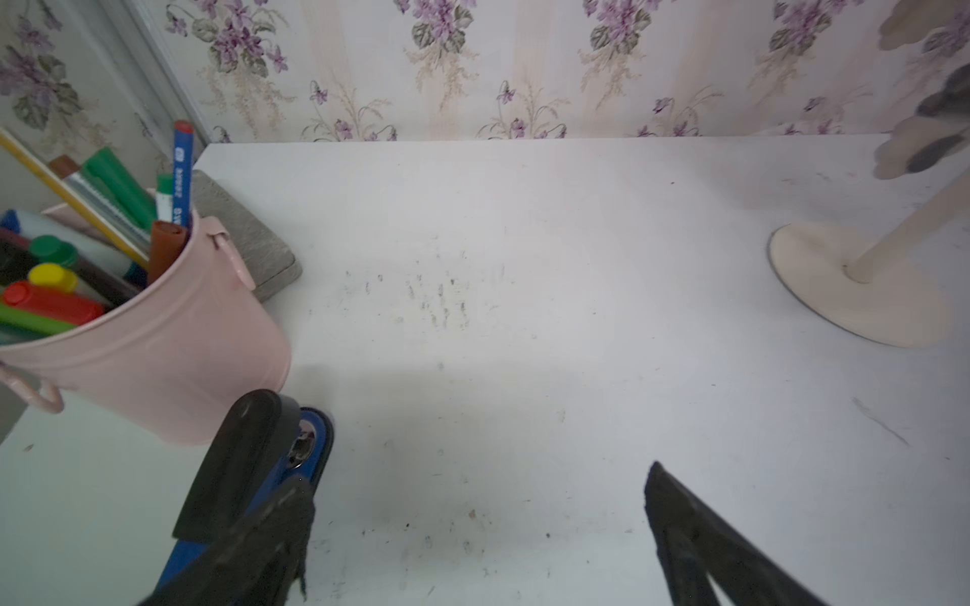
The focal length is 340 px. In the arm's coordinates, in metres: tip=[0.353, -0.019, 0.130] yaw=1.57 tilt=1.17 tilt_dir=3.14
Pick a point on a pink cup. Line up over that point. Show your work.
Pink cup: at (174, 357)
Where the gripper would land: (479, 546)
Offset right in the picture ~ -0.141 m
Offset up in the picture ~ 0.060 m
Picture right, in the arm's axes = (cos(yaw), sin(yaw)) = (cos(1.57), sin(1.57)) = (0.001, 1.000)
Picture up, in the arm's axes = (-sin(yaw), cos(yaw)) = (-1.000, 0.001)
Move = offset right * picture right + offset up * picture up = -0.141 * (0.001, 1.000) + 0.060 * (-1.000, 0.001) = (-0.060, -0.141) m
New position = tip + move = (0.353, -0.019) + (-0.060, -0.141) = (0.293, -0.160) m
Distance to move = sqrt((-0.060)**2 + (-0.141)**2) = 0.153 m
Lined up before the move (within 0.02 m)? 0.153 >= 0.02, so no
